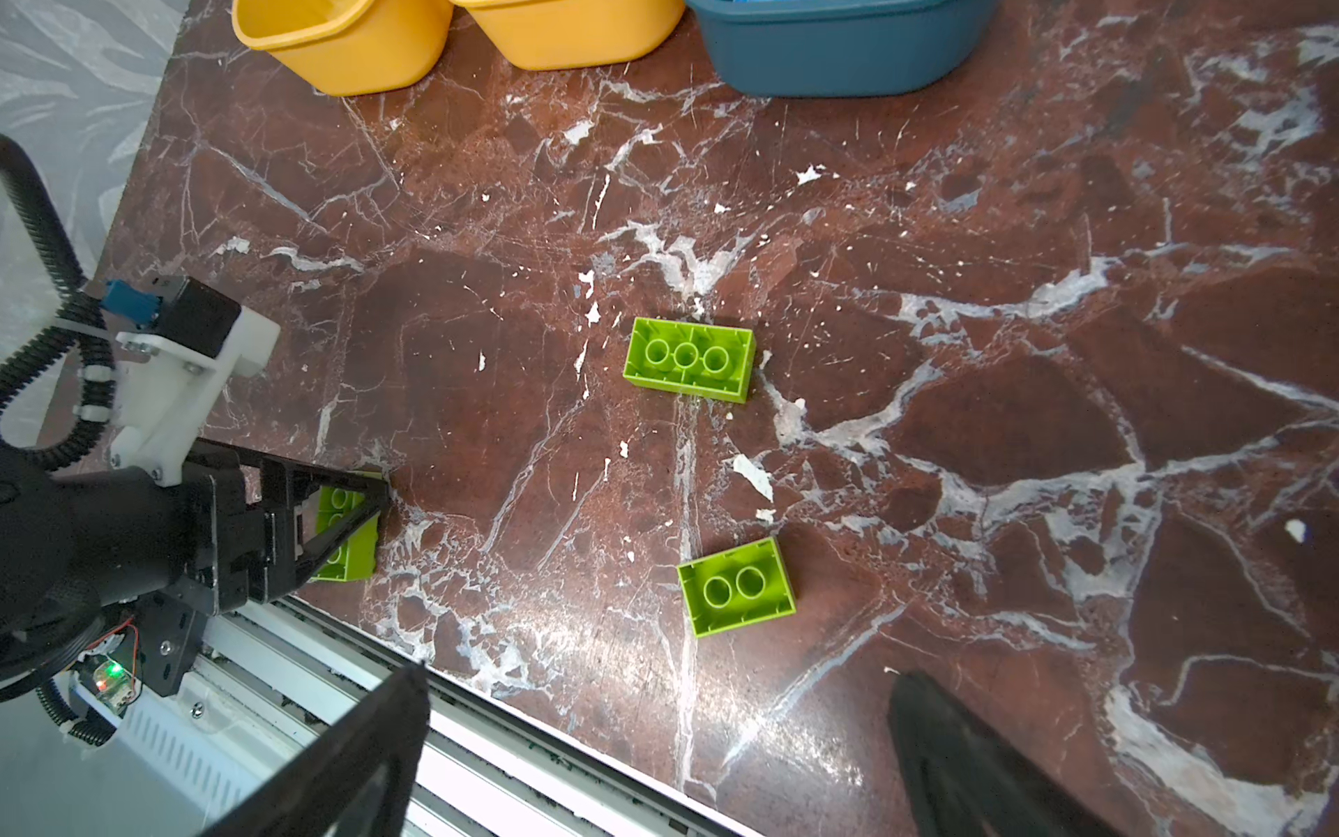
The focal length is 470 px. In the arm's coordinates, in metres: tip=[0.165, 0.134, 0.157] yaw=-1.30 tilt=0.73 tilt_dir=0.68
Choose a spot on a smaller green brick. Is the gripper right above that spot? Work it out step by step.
Smaller green brick: at (736, 585)
Spot straight below the gripper: (743, 593)
Error right in the picture ≈ -0.002 m
Error up in the picture ≈ 0.003 m
Picture right, in the arm's axes = (cos(yaw), sin(yaw)) = (cos(-1.30), sin(-1.30)) = (0.267, -0.964)
Picture up, in the arm's axes = (-sin(yaw), cos(yaw)) = (0.964, 0.267)
Move = error right * picture right + error up * picture up = -0.002 * (0.267, -0.964) + 0.003 * (0.964, 0.267) = (0.002, 0.003) m
Goal = tip + move = (0.165, 0.134) + (0.002, 0.003) = (0.167, 0.137) m
Distance to move = sqrt(0.002^2 + 0.003^2) = 0.004 m
Lined up (within 0.02 m)? 0.004 < 0.02, so yes
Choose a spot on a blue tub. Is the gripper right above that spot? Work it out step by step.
Blue tub: at (783, 47)
Spot straight below the gripper: (743, 593)
Error right in the picture ≈ 0.033 m
Error up in the picture ≈ 0.243 m
Picture right, in the arm's axes = (cos(yaw), sin(yaw)) = (cos(-1.30), sin(-1.30)) = (0.267, -0.964)
Picture up, in the arm's axes = (-sin(yaw), cos(yaw)) = (0.964, 0.267)
Move = error right * picture right + error up * picture up = 0.033 * (0.267, -0.964) + 0.243 * (0.964, 0.267) = (0.243, 0.033) m
Goal = tip + move = (0.165, 0.134) + (0.243, 0.033) = (0.408, 0.167) m
Distance to move = sqrt(0.243^2 + 0.033^2) = 0.245 m
Lined up (within 0.02 m)? 0.245 >= 0.02, so no
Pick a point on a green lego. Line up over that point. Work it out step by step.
Green lego: at (351, 565)
Spot straight below the gripper: (743, 593)
Error right in the picture ≈ -0.243 m
Error up in the picture ≈ 0.005 m
Picture right, in the arm's axes = (cos(yaw), sin(yaw)) = (cos(-1.30), sin(-1.30)) = (0.267, -0.964)
Picture up, in the arm's axes = (-sin(yaw), cos(yaw)) = (0.964, 0.267)
Move = error right * picture right + error up * picture up = -0.243 * (0.267, -0.964) + 0.005 * (0.964, 0.267) = (-0.060, 0.236) m
Goal = tip + move = (0.165, 0.134) + (-0.060, 0.236) = (0.105, 0.370) m
Distance to move = sqrt((-0.060)^2 + 0.236^2) = 0.244 m
Lined up to begin with (within 0.02 m)? 0.244 >= 0.02, so no
